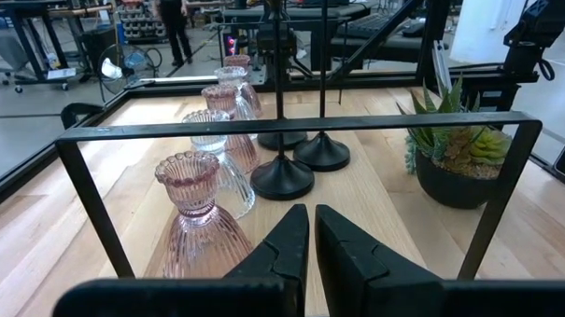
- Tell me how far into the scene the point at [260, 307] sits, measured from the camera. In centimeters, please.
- about 3.5 centimeters
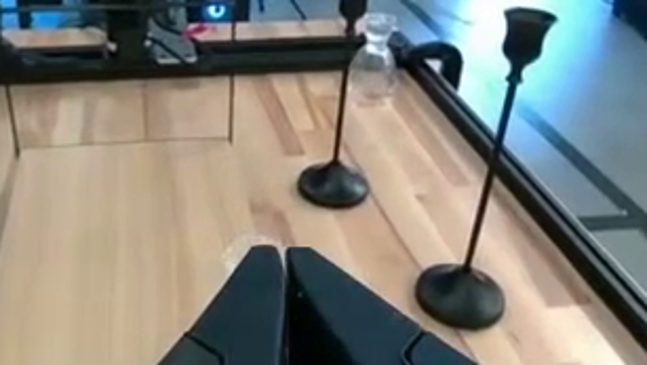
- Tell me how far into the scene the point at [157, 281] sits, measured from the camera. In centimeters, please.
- about 48.2 centimeters
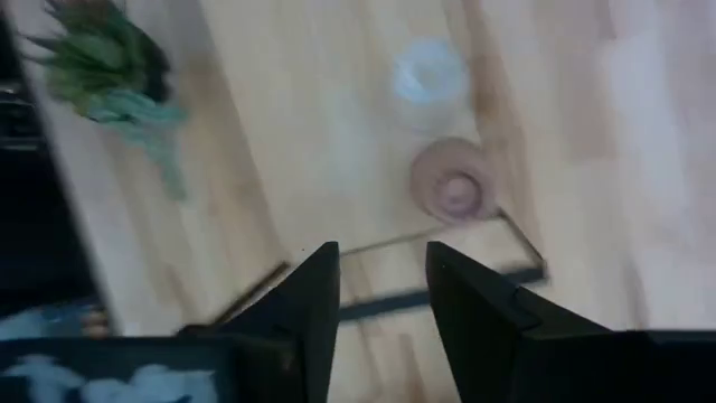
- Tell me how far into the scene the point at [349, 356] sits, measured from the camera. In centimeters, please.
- about 39.8 centimeters
